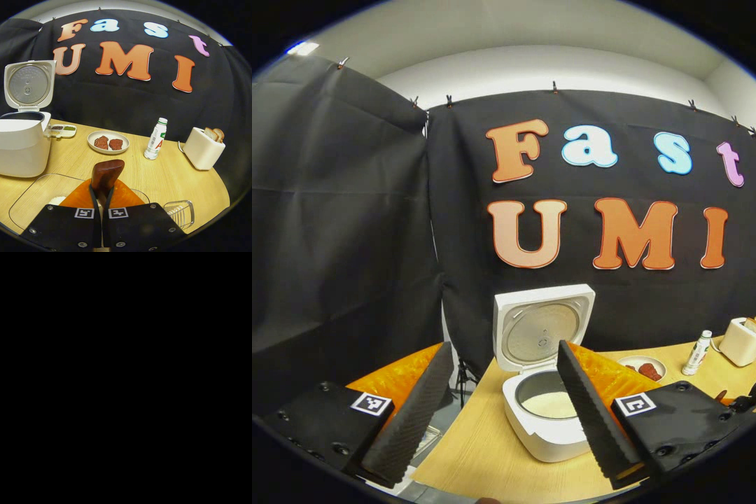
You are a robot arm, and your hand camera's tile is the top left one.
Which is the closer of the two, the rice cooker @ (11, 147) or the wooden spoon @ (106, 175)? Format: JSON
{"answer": "wooden spoon"}
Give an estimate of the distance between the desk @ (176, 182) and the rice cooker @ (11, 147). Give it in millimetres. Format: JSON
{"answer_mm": 521}
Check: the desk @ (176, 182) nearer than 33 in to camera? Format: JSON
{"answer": true}
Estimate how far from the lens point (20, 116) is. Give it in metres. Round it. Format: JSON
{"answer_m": 0.30}
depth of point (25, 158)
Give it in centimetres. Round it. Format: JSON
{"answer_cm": 18}
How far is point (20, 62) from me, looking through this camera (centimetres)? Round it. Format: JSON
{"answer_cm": 45}
